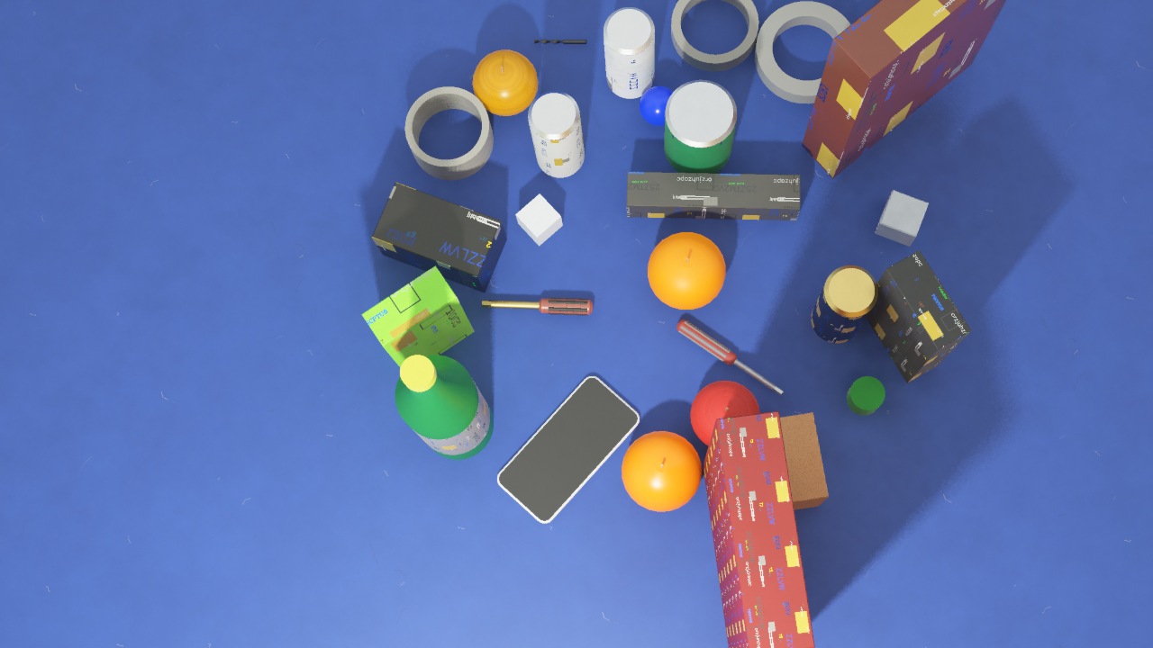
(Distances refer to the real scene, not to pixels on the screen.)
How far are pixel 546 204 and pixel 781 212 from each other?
0.825 ft

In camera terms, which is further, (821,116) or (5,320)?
(5,320)

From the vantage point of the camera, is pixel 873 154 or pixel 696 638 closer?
pixel 696 638

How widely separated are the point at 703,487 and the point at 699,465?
0.179 feet

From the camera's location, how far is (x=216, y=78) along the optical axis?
5.701ft

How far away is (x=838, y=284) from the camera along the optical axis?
1.52 meters

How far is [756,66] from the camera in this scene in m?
1.71

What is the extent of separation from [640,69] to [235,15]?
1.575 feet

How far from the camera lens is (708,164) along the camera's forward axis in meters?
1.64

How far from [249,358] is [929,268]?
723mm

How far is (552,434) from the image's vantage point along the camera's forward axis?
1.62 meters

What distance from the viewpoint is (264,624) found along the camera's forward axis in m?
1.60

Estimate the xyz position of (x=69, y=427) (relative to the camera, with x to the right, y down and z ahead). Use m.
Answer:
(-0.545, 0.112, 1.658)

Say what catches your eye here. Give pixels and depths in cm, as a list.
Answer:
- cube (539, 220): 164.8 cm

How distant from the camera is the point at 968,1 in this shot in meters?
1.42

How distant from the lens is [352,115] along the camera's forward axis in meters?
1.72

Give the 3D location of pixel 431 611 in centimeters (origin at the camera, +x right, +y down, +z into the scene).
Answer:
(-15.1, 29.9, 159.8)
